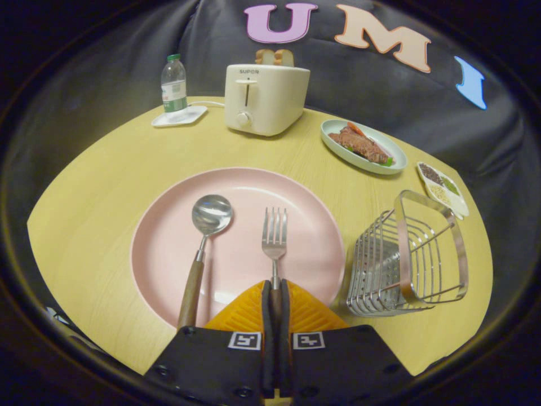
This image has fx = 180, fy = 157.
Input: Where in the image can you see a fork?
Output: (274,239)
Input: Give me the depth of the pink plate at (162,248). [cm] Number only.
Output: 16.3
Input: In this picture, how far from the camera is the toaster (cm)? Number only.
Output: 26.5
